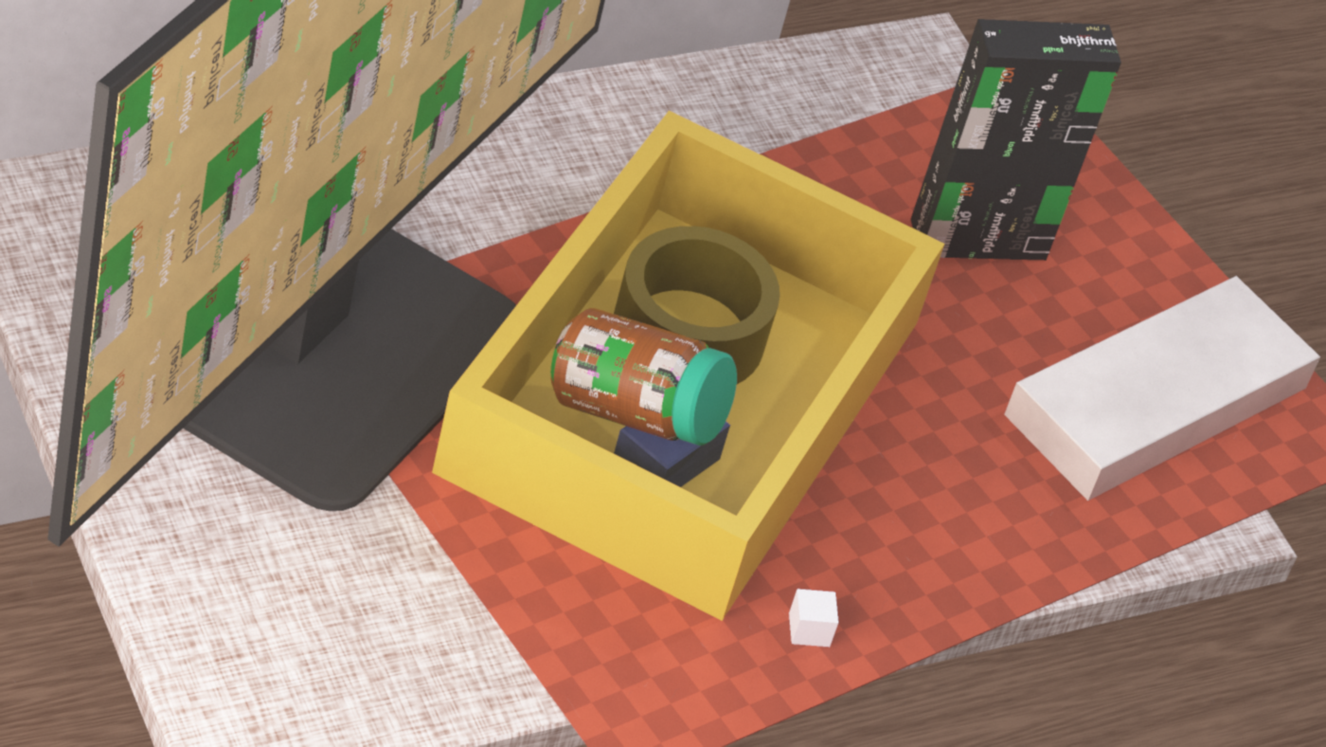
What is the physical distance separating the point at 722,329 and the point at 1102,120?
4.381ft

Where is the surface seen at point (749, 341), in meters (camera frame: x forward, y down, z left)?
(2.339, -0.020, -0.054)

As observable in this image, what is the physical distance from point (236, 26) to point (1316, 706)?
4.975ft

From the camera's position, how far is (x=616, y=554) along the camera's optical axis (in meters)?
2.246

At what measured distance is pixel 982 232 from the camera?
8.111 feet

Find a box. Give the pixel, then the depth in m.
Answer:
(1015, 137), 2.408 m

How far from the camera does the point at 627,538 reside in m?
2.232

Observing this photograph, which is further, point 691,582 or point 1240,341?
point 1240,341

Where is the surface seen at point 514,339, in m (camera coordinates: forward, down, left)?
(2.259, -0.020, 0.090)

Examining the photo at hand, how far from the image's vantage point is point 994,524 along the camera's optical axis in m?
2.334

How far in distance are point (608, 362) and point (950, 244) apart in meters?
0.325

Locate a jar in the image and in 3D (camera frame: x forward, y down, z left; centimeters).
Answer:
[643,377], at (224.4, 0.3, 1.2)

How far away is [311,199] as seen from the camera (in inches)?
84.40

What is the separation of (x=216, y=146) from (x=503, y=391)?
36.4 centimetres

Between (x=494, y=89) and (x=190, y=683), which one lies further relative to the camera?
(x=494, y=89)

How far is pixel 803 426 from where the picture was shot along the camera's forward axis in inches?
88.83

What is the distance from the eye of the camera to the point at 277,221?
2115 millimetres

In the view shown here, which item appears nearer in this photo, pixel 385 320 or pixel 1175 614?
pixel 385 320

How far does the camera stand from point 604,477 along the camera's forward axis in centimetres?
220.7
